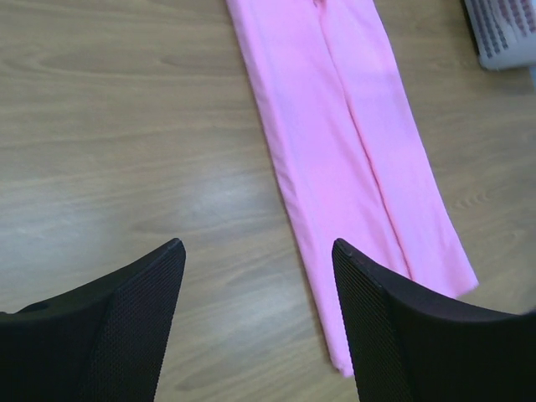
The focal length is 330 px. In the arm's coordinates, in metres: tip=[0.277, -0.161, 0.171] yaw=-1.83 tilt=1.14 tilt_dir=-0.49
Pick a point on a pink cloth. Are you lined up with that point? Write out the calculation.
Pink cloth: pixel (356, 180)
Going straight down, the gripper lands at: (183, 259)
Gap right in the picture ≈ 0.193 m
Gap up in the picture ≈ 0.095 m
Picture right, in the arm's axes = (cos(yaw), sin(yaw)) = (cos(-1.83), sin(-1.83)) = (-0.256, -0.967)
Picture up, in the arm's axes = (-sin(yaw), cos(yaw)) = (0.967, -0.256)
Move = gap right × picture right + gap up × picture up = 0.193 × (-0.256, -0.967) + 0.095 × (0.967, -0.256) = (0.042, -0.211) m
Target = tip + move = (0.277, -0.161) + (0.042, -0.211) = (0.319, -0.372) m
Distance to move = √(0.042² + (-0.211)²) = 0.215 m
Lined up (within 0.02 m)? 0.215 ≥ 0.02, so no
